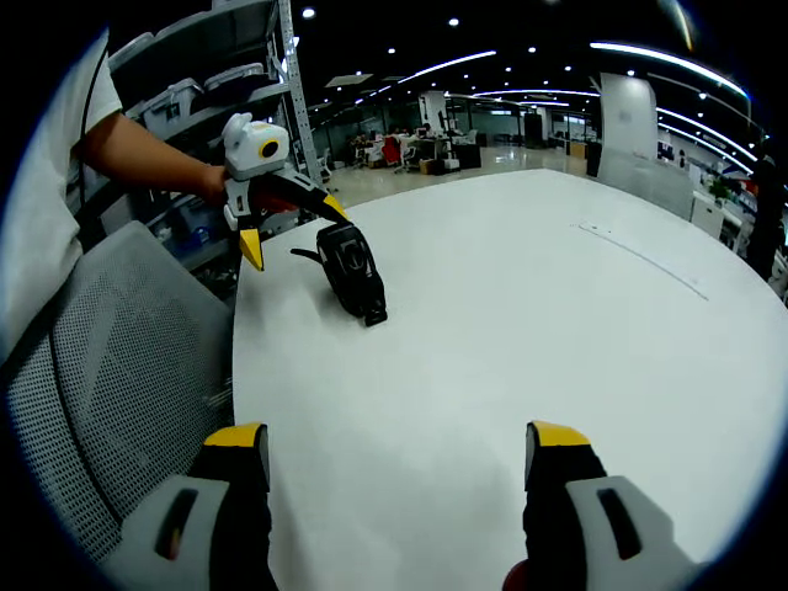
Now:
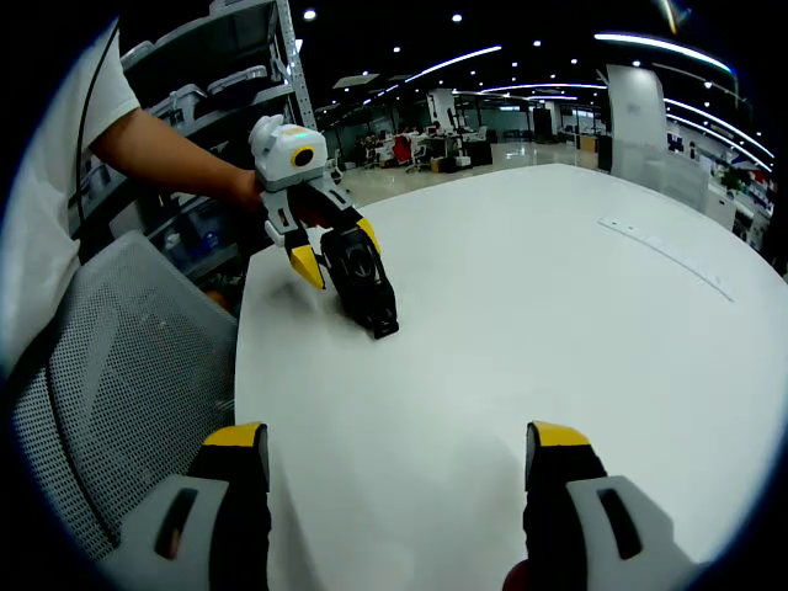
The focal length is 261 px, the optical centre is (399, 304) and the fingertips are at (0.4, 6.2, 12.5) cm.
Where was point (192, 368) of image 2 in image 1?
[189, 356]
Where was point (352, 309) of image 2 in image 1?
[344, 299]
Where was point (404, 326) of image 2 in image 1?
[393, 316]
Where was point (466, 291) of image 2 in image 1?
[450, 286]
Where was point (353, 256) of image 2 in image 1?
[348, 251]
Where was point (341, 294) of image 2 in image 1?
[333, 286]
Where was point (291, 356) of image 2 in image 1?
[286, 343]
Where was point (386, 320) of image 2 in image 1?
[377, 309]
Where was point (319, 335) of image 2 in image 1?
[312, 323]
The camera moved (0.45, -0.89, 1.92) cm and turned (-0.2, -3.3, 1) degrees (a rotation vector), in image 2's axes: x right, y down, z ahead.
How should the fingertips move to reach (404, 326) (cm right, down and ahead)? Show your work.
Match in image 1: (393, 316)
Lens distortion: small
Corrected for the turn = (393, 316) rotated by (0.2, 3.3, -1) degrees = (408, 315)
Shift in y = 315 - 326 = -11 px
Pixels from centre = 315 - 304 = 11 px
Depth = (focal length * move down - pixels from centre * move ahead) / shift = (261 * (-0.89) - 11 * 1.92) / (-11) = (-232.29 - 21.12) / (-11) = -253.41 / (-11) = 23.0 cm
Right of the camera = (x - centre x) * depth / focal length = (404 - 399) * 23.0 / 261 = 0.4 cm
Down from the camera = (y - centre y) * depth / focal length = (326 - 304) * 23.0 / 261 = 1.9 cm
From the fingertips = (right, down, depth) - fingertips = (0.4, 1.9, 23.0) - (0.4, 6.2, 12.5) = (0.0, -4.3, 10.5) cm
Between the fingers? no
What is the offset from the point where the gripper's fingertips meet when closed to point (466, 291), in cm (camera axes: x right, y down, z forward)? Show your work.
Match in image 1: (450, 286)
Lens distortion: small
Corrected for the turn = (450, 286) rotated by (0.2, 3.3, -1) degrees = (465, 284)
Shift in y = 284 - 291 = -7 px, too small to triangulate
Estimated depth ≈ 26.3 cm
Right of the camera ≈ 6.9 cm
Down from the camera ≈ -1.4 cm
From the fingertips = (right, down, depth) - fingertips = (6.9, -1.4, 26.3) - (0.4, 6.2, 12.5) = (6.5, -7.6, 13.8) cm
Between the fingers? no
